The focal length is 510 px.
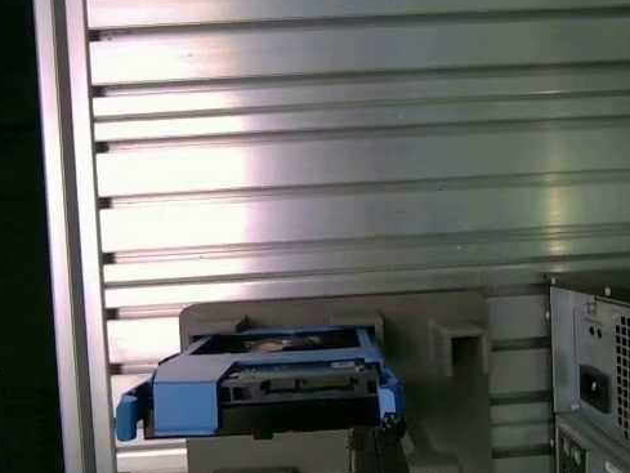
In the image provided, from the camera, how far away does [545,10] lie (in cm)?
36.1

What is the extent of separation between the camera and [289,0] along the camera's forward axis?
366 millimetres

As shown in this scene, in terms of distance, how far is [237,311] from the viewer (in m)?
0.362

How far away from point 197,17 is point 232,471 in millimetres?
321

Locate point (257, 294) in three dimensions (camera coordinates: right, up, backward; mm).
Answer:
(-41, -42, -367)

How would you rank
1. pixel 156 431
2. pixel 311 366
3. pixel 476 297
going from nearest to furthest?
pixel 156 431
pixel 311 366
pixel 476 297

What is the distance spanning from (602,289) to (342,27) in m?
0.245

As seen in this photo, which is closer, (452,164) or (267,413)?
(267,413)

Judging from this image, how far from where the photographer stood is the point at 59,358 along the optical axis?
0.371 metres

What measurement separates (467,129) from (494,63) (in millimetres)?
51

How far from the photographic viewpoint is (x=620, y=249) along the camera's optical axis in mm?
359

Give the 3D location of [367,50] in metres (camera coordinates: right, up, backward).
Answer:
(0.038, 0.132, -0.364)

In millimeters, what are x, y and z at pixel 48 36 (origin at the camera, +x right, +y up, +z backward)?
(-189, 142, -373)

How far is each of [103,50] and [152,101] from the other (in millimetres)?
50

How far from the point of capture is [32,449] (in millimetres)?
1171

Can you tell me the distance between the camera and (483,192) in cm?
36.2

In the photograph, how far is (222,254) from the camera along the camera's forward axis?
1.209 ft

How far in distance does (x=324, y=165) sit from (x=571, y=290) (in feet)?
0.614

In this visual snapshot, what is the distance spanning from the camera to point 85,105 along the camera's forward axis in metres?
0.372

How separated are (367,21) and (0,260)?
1128 mm

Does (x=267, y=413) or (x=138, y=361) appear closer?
(x=267, y=413)

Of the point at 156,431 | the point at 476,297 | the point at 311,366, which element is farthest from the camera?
the point at 476,297

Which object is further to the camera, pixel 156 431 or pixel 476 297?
pixel 476 297
